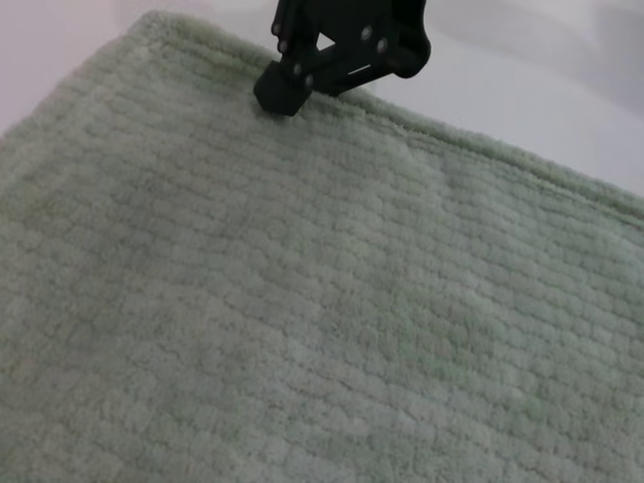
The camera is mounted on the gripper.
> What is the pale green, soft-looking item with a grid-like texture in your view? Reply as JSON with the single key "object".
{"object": "cloth"}
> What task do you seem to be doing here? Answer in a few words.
Handling a cloth, perhaps folding it
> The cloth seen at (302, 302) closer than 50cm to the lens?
Yes.
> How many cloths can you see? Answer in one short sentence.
I can see one cloth.
